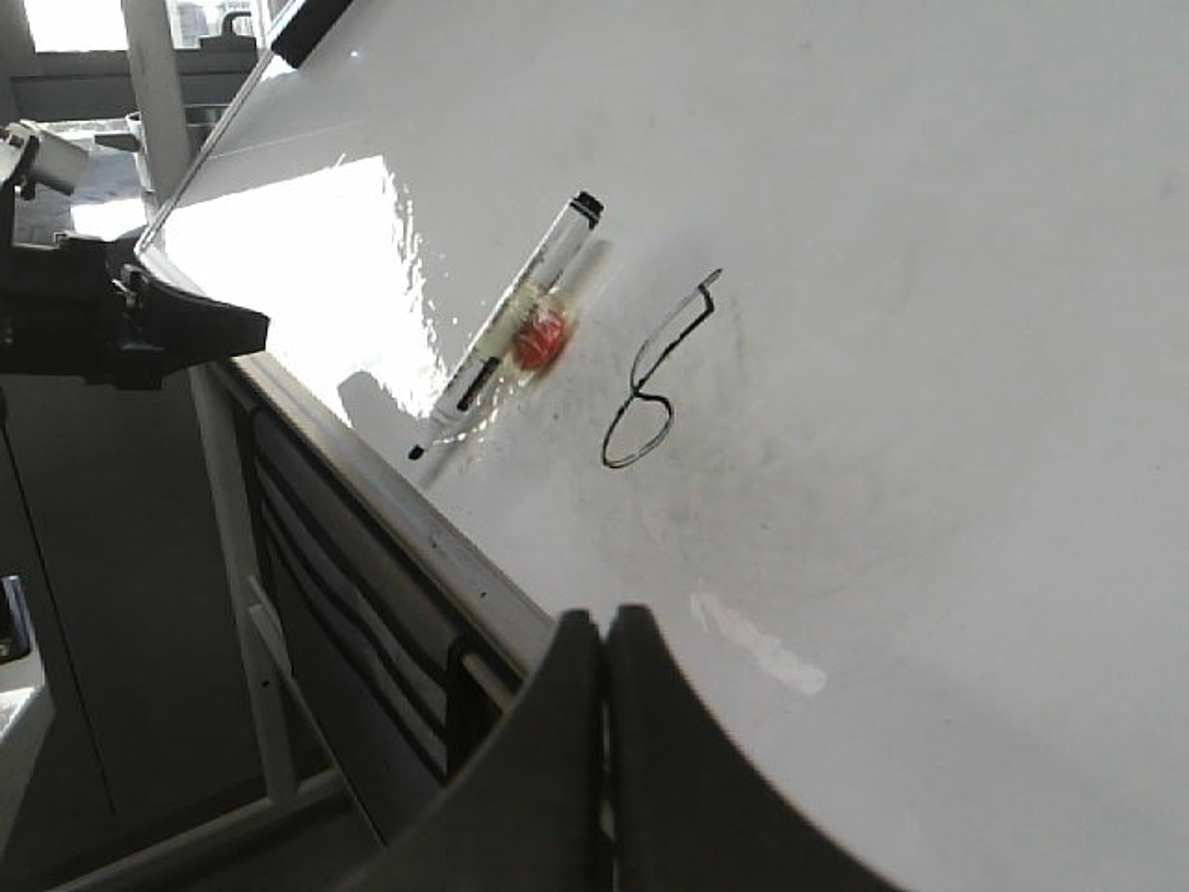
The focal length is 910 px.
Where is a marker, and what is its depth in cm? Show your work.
Pixel: (472, 380)
Edge pixels: (424, 452), (591, 195)
Size in pixels = sqrt((591 - 424)**2 + (452 - 195)**2) = 306 px
Real size ~ 14.5 cm
Distance = focal length * real size / size in pixels = 910 * 14.5 / 306 = 43.1 cm
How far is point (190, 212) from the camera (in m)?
0.868
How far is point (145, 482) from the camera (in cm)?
102.2
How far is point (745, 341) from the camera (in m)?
0.329
